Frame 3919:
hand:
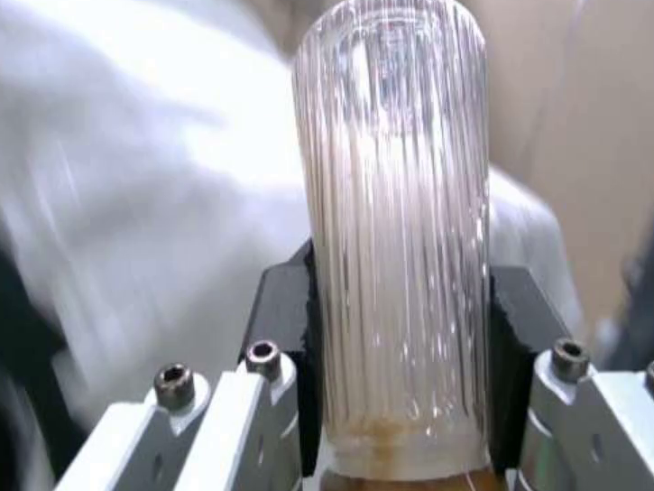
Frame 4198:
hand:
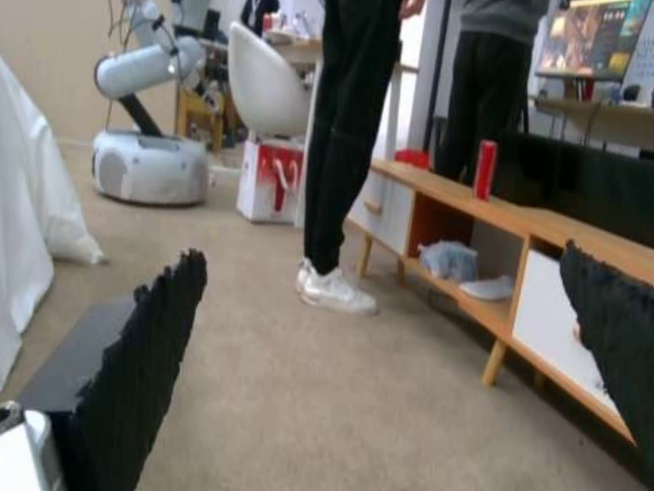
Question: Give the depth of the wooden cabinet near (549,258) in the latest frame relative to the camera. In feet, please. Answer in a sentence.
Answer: The depth is 3.3 feet.

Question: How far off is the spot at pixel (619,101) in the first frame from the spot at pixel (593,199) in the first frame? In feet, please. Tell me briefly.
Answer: 1.7 feet

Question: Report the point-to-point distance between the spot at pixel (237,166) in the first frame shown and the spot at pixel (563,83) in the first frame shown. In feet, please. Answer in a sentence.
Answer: That's roughly 11.0 feet.

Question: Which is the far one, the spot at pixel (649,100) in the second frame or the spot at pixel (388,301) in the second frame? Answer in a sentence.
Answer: That's the spot at pixel (649,100) in the second frame.

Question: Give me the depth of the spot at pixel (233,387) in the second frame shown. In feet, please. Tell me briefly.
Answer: Maybe 3.4 feet.

